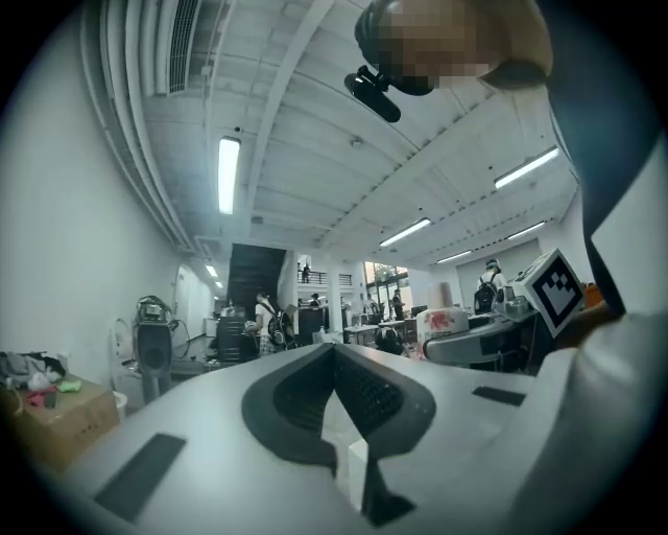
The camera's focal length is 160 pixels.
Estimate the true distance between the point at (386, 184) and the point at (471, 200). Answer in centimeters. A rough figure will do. Approximately 195 cm.
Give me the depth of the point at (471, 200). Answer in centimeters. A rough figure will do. About 236 cm.
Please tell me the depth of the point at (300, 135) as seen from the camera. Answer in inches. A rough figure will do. Estimated at 54 in.
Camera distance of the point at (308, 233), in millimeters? Maybe 3465 mm.
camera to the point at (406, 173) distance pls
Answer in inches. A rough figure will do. 70 in or so.
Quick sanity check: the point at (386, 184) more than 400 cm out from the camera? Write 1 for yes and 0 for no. 0
